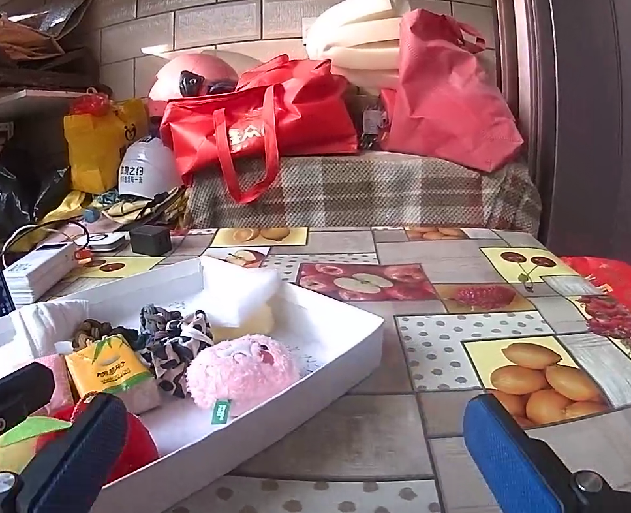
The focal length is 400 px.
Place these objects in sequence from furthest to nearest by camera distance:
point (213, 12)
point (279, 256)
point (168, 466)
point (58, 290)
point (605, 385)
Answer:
point (213, 12) → point (279, 256) → point (58, 290) → point (605, 385) → point (168, 466)

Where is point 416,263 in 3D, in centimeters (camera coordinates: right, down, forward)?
(13.7, 0.8, 53.5)

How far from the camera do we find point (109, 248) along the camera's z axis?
618 mm

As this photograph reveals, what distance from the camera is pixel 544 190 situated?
740 millimetres

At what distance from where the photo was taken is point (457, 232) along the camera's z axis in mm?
638

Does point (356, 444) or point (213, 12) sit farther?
point (213, 12)

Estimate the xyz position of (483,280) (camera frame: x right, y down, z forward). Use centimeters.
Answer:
(20.8, 2.7, 46.8)

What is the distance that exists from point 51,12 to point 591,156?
152.6 centimetres

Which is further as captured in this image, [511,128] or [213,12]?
[213,12]

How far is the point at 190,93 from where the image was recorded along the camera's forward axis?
0.853 meters

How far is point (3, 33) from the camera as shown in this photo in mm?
657

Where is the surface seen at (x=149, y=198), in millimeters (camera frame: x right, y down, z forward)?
(-401, -146, 913)

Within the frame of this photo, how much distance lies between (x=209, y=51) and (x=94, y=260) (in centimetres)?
65.0

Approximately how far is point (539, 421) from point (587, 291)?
275mm

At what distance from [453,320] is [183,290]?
0.948 ft

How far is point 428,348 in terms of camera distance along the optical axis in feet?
1.093

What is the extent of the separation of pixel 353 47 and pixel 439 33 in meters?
0.187

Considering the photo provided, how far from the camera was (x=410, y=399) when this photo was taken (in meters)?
0.269

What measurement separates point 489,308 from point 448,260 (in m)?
0.148

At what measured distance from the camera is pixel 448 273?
0.495 meters

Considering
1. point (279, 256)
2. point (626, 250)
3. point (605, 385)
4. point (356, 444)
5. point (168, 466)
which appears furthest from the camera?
point (626, 250)

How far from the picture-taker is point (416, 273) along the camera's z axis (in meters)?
0.500

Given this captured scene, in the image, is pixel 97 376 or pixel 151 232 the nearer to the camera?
pixel 97 376
